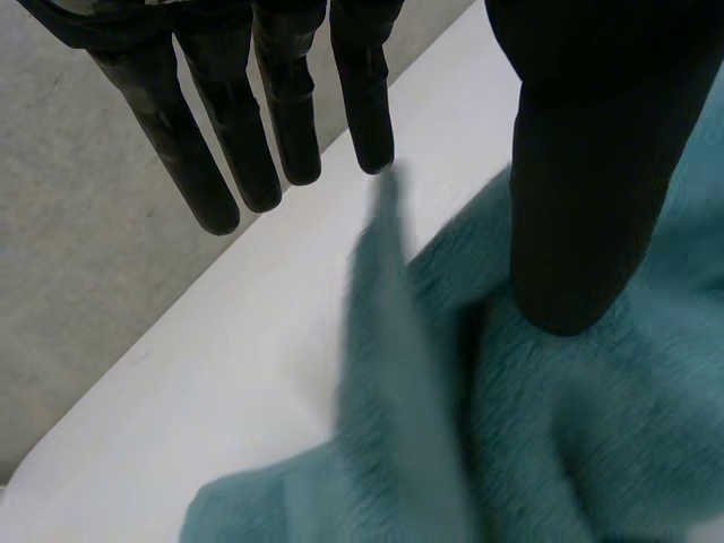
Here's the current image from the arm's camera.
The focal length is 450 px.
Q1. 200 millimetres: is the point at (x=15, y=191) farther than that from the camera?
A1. Yes.

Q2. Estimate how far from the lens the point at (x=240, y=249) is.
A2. 56.9 centimetres, roughly.

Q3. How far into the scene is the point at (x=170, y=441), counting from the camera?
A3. That's 36.4 centimetres.

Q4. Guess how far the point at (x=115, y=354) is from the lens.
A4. The depth is 56.7 centimetres.

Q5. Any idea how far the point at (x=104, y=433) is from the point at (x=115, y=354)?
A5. That's roughly 14.3 centimetres.

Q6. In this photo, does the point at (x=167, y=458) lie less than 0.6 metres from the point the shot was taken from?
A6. Yes.

